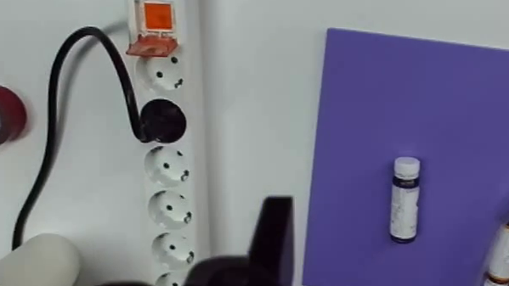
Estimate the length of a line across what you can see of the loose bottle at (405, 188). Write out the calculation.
Real size ≈ 8.0 cm
Edge pixels: (402, 242), (407, 157)
Size in the image = √((407 − 402)² + (242 − 157)²) = 85 px
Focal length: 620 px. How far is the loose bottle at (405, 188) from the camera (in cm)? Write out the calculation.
Depth = focal length × real size / size in the image = 620 × 8.0 / 85 = 58.4 cm
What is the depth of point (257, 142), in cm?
56.7
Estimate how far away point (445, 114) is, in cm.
54.5
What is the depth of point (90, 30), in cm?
49.2
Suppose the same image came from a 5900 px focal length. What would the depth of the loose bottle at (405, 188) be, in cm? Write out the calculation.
Depth = focal length × real size / size in the image = 5900 × 8.0 / 85 = 555.3 cm
